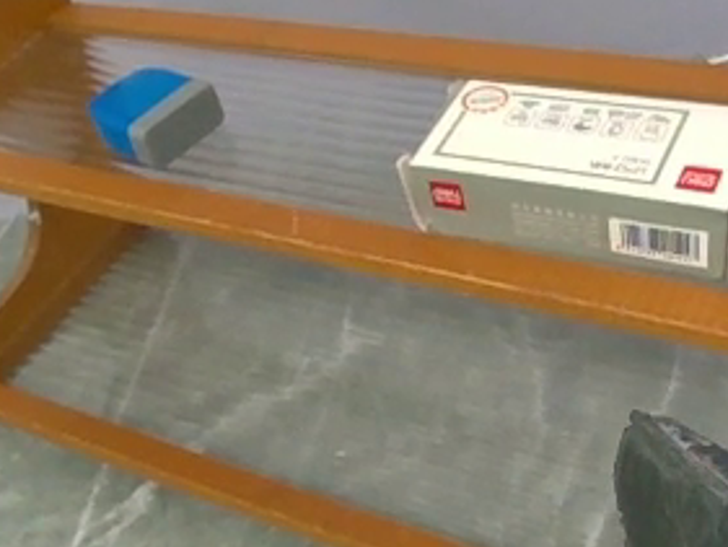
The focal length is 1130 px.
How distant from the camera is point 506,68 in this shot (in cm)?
48.4

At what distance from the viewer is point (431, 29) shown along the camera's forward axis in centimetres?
71.4

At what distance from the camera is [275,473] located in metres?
0.55

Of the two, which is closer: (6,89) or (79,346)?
(6,89)

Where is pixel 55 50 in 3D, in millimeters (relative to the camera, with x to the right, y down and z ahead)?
(-165, -118, 596)

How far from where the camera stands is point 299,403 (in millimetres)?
585

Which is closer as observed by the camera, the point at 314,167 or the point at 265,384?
the point at 314,167

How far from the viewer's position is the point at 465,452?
0.54 metres

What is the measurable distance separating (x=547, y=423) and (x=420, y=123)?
0.529ft

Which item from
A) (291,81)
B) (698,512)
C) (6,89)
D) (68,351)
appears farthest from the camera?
(68,351)

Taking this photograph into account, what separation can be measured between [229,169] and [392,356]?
161mm

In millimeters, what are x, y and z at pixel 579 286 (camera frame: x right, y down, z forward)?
(72, 4, 383)

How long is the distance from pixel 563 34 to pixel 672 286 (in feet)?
1.27

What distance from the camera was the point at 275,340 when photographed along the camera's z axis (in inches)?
24.49

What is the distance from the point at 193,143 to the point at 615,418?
0.23 metres

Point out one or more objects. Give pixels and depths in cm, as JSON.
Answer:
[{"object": "orange wooden shelf rack", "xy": [459, 239], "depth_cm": 41.0}]

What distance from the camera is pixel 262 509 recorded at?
0.51m

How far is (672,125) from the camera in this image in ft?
1.25
